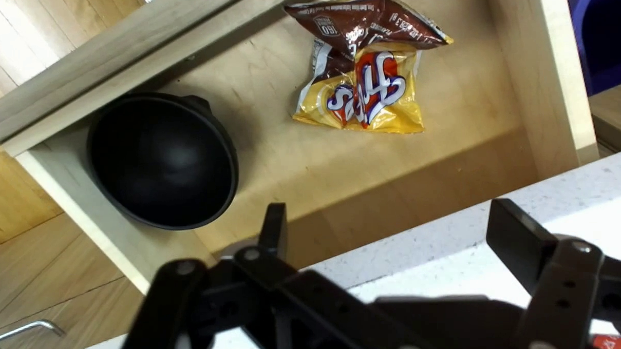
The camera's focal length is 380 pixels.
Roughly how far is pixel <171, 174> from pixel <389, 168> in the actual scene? Around 20.0 cm.
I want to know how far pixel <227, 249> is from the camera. I'd say 40.8 cm.
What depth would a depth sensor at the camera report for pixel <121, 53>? About 22.2 cm from the camera.
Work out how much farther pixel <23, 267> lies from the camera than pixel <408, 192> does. Pixel <23, 267> is farther by 44.7 cm.
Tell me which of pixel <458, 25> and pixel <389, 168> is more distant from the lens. Pixel <389, 168> lies farther out.
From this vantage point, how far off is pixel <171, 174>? 33.8 cm from the camera.
